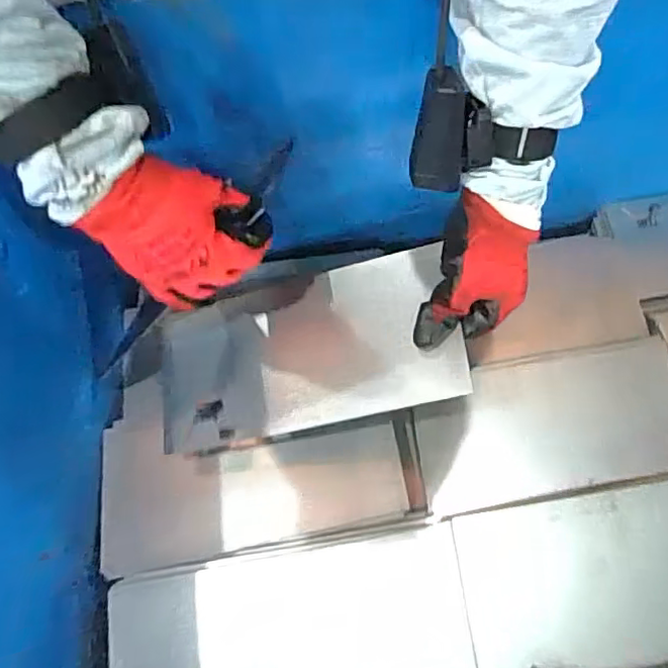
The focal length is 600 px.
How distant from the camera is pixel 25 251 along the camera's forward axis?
0.50 m

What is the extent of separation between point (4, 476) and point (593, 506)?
43.6 cm

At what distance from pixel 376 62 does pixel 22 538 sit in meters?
0.43

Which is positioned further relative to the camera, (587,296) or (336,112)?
(587,296)

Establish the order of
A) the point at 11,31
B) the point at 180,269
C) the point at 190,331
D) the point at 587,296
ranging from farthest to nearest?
the point at 587,296 > the point at 190,331 > the point at 180,269 > the point at 11,31

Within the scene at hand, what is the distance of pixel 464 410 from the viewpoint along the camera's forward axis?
559 millimetres

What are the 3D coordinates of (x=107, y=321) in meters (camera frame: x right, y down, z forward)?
(-0.218, -0.014, 0.625)

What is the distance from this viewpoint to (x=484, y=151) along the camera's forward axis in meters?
0.35

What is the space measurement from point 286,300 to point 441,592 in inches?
10.19

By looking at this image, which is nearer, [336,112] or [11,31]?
[11,31]

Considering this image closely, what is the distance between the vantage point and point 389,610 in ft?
1.56

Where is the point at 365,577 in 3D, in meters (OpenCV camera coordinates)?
(0.028, 0.192, 0.488)

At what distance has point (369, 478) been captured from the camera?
1.719ft

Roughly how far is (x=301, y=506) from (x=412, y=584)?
4.44 inches

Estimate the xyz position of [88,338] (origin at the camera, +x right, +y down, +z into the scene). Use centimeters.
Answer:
(-21.7, 0.2, 57.6)

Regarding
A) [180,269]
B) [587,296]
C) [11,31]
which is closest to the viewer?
[11,31]

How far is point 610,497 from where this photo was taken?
473mm

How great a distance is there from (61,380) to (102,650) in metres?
0.22

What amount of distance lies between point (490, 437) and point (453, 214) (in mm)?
230

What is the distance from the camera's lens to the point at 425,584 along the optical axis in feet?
1.56

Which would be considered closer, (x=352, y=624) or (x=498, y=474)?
(x=352, y=624)

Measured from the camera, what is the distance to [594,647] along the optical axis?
43.7 cm

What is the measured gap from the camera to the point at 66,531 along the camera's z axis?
1.659ft
